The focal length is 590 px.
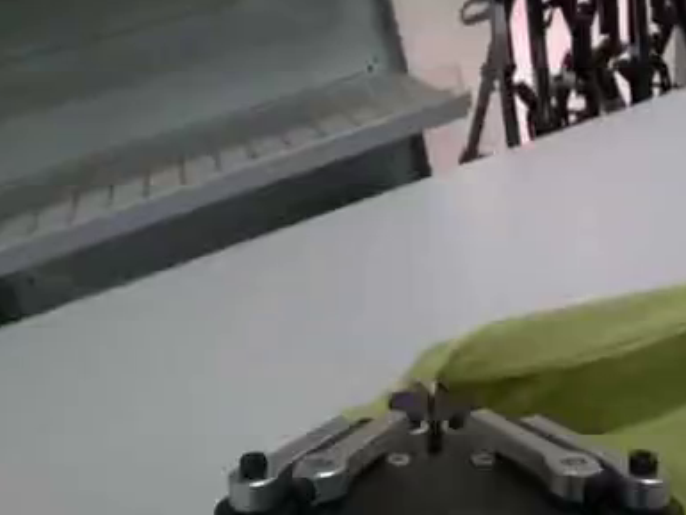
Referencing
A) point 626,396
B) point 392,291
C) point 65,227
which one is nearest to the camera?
point 626,396

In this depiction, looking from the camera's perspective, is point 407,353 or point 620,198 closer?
point 407,353

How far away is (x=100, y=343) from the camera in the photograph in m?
0.408

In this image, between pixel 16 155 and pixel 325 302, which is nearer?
pixel 325 302

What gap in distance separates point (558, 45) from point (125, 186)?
885mm

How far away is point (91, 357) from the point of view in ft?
1.296

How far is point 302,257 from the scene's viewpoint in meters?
0.444

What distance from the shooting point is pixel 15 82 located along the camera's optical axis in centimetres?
110.4

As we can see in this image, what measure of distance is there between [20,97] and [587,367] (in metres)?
1.163

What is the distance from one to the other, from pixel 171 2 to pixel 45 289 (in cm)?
61.0

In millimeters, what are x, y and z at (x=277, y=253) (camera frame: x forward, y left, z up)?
(462, 49, 3)

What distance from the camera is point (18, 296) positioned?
3.962ft

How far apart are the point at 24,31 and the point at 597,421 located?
3.836 ft

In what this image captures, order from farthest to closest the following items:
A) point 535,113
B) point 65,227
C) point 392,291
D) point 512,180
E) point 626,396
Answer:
point 535,113
point 65,227
point 512,180
point 392,291
point 626,396

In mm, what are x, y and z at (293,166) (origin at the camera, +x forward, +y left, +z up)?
(933, 75, 142)

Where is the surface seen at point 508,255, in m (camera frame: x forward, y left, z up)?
(0.370, -0.107, 0.001)

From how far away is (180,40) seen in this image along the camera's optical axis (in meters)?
1.148

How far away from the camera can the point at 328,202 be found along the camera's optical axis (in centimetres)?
131.5

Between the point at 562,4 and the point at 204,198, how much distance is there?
711 mm

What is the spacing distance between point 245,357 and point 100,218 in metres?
0.617

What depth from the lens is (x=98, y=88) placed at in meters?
1.142

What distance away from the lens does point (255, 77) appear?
121.0 cm

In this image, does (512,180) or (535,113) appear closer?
(512,180)
